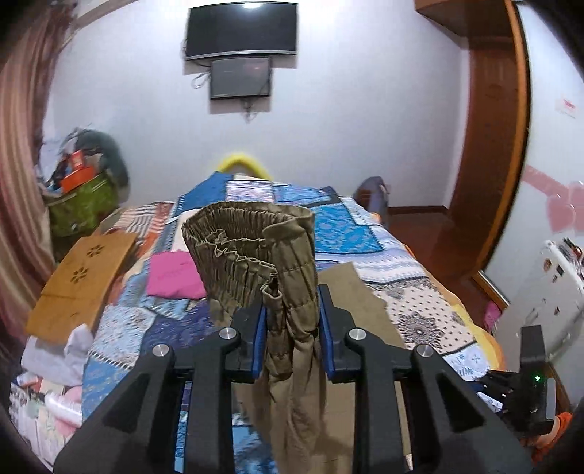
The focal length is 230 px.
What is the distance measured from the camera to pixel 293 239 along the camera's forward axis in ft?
0.325

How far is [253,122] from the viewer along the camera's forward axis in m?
1.378

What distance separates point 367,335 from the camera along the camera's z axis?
76 mm

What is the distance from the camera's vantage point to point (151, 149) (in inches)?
50.54

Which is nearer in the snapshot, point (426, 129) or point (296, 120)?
point (296, 120)

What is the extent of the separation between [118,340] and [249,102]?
148.1 centimetres

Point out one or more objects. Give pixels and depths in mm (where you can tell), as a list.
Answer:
- patchwork bedspread (365, 233): 613 mm
- elastic waistband (241, 237)
- olive pants (288, 292): 97 mm
- folded pink garment (172, 274): 499 mm
- wooden board (80, 281)

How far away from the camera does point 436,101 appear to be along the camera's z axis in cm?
147.4

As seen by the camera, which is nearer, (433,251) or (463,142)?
(433,251)

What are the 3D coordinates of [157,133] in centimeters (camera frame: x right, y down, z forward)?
(-94.8, -71.1, 124.3)

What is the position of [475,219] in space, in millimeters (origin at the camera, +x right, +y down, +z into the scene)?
(1746, -151, 1613)

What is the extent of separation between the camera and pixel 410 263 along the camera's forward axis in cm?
49.9

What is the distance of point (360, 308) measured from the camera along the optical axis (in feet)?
1.114

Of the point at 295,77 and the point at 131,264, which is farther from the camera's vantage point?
the point at 295,77

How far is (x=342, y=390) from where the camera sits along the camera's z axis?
0.658 ft

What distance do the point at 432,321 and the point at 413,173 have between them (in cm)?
187.9

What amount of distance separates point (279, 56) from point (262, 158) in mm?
765

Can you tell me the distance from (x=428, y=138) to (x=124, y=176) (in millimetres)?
2564
